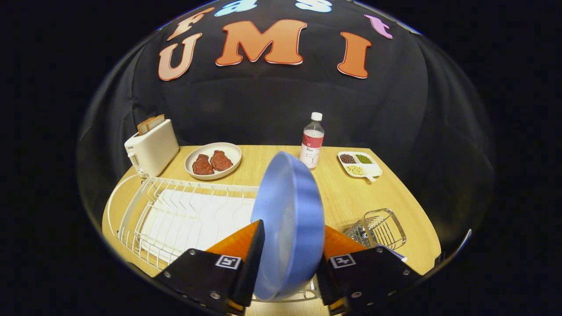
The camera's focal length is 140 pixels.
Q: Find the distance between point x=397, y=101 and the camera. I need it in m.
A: Somewhere near 0.497 m.
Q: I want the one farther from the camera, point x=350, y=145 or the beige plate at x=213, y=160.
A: point x=350, y=145
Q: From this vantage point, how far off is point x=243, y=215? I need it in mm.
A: Somewhere near 285 mm.
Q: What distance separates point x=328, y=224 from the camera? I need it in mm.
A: Close to 283 mm.
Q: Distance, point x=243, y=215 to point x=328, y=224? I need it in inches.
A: Just about 7.4 in.
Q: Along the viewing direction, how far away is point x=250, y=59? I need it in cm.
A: Roughly 39.6 cm.
